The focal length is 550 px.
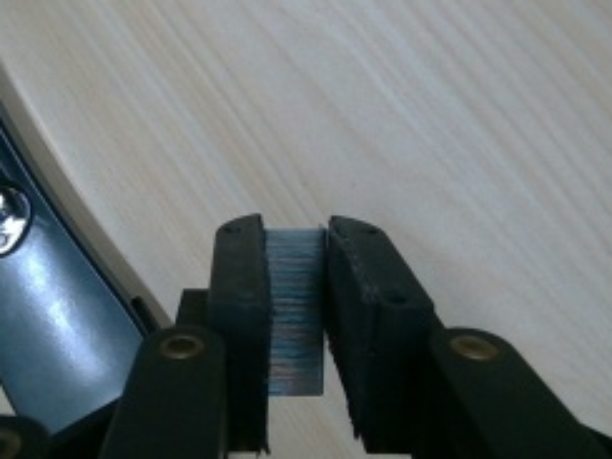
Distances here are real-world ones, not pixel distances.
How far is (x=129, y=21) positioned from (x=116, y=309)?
0.350 feet

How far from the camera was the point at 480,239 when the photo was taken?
19.3 centimetres

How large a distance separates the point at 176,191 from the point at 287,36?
6.9 cm

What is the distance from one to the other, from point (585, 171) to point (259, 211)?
113 mm

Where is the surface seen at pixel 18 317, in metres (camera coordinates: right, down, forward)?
(-0.090, 0.027, 0.162)

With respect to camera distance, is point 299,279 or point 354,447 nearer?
point 299,279

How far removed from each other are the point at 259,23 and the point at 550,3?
0.105 m

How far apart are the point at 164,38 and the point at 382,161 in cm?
9.1

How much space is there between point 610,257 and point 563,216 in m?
0.020

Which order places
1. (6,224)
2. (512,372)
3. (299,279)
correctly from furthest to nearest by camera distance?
(6,224) > (299,279) > (512,372)

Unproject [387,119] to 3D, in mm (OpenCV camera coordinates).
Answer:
(28, -39, 197)

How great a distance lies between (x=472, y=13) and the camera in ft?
0.669

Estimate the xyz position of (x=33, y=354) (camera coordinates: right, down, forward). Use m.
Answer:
(-0.084, 0.039, 0.160)

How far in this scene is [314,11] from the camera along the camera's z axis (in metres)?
0.200

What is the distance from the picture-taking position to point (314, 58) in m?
0.198

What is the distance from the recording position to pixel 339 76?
19.7 cm

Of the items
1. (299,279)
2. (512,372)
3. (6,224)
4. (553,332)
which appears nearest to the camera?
(512,372)

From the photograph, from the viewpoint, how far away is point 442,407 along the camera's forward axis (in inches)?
2.72

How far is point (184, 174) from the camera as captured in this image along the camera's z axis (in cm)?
18.9

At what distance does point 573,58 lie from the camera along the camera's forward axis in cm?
20.4

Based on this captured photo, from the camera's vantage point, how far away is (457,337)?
0.077 metres

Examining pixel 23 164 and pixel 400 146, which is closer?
pixel 23 164

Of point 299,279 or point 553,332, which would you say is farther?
point 553,332
